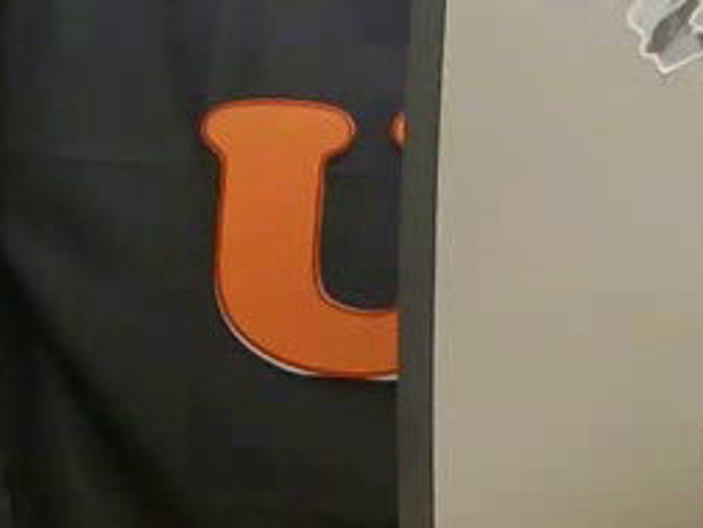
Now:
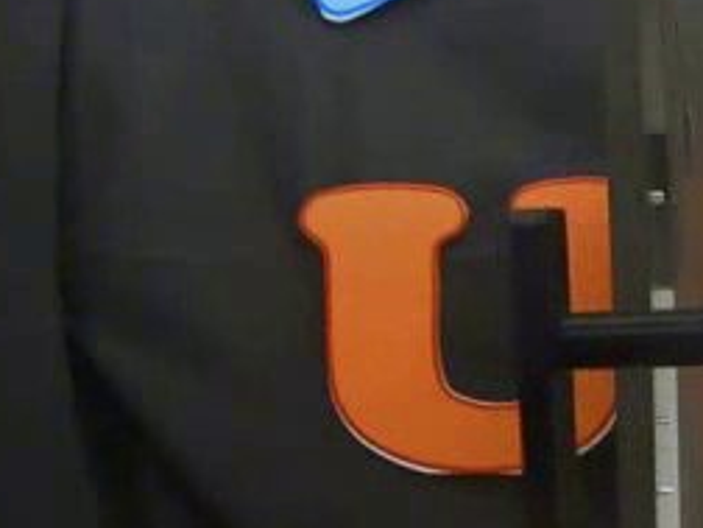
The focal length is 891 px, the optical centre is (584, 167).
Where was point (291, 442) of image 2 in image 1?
[176, 338]
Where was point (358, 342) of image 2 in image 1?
[245, 246]
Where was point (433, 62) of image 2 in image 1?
out of view
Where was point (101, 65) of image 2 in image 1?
out of view
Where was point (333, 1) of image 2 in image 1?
out of view
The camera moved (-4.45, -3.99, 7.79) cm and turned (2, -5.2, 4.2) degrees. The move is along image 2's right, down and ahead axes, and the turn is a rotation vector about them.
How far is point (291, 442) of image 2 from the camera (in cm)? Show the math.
Match in image 1: (176, 338)
Lens distortion: too large to triangulate
Depth by eye ≈ 74.5 cm
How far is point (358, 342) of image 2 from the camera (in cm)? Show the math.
Match in image 1: (245, 246)
Lens distortion: too large to triangulate
Depth by eye ≈ 74.7 cm
